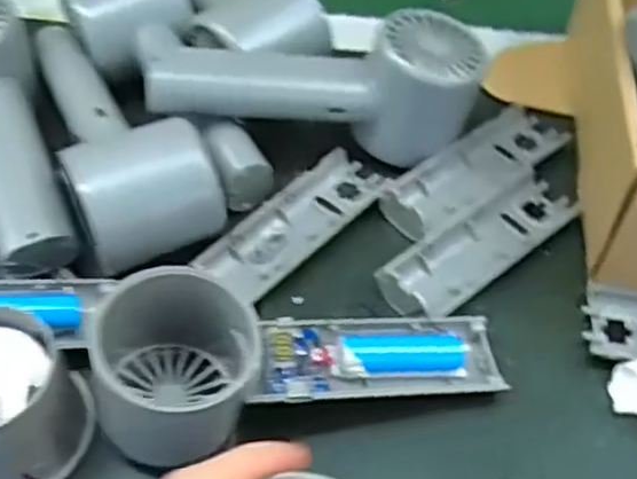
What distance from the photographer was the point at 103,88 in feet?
1.226

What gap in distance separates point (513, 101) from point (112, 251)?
22.7 cm

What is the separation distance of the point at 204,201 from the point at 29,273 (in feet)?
0.270

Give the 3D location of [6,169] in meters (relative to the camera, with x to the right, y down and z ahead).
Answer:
(-0.142, -0.032, 0.344)

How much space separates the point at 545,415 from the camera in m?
0.305

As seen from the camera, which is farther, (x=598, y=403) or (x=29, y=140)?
(x=29, y=140)

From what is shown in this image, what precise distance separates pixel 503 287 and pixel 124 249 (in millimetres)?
169

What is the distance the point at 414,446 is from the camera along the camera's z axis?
0.971 feet

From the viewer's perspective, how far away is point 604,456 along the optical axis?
0.971 feet

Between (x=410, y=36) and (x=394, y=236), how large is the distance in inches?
3.79

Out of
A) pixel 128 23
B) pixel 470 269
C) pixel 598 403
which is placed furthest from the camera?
pixel 128 23

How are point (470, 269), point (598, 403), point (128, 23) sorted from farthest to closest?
1. point (128, 23)
2. point (470, 269)
3. point (598, 403)

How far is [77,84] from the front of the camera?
376 millimetres

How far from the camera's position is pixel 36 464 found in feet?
0.894

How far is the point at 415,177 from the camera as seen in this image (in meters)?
0.369

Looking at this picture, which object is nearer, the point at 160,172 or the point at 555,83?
the point at 160,172

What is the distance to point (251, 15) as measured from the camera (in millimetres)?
383

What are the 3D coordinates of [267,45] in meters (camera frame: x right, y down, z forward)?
(-0.025, -0.096, 0.374)

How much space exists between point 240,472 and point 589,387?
0.545 feet

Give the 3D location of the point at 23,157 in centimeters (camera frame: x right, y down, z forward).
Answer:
(-13.6, -3.8, 34.7)

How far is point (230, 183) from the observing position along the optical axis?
1.123 feet

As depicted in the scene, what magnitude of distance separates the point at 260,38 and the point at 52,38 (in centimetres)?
11.5

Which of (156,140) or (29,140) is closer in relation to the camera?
(156,140)
